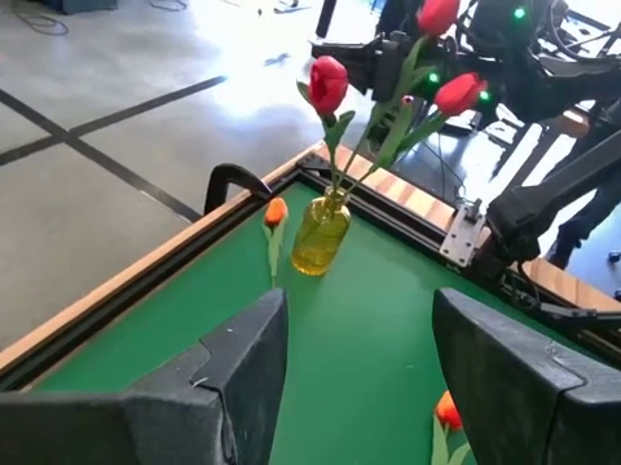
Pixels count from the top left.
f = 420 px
After rotating the photo 90 degrees counterclockwise, is the yellow vase higher or lower than the green leaf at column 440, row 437?
Options: higher | lower
Answer: lower
Numbering them 1 and 2 from the left in this photo, which gets number 1, the green leaf or the yellow vase?
Options: the green leaf | the yellow vase
Answer: the yellow vase
Taking the top-left corner as the origin, which would have the minimum y pixel coordinate, the yellow vase or the green leaf?
Options: the green leaf | the yellow vase
Answer: the yellow vase
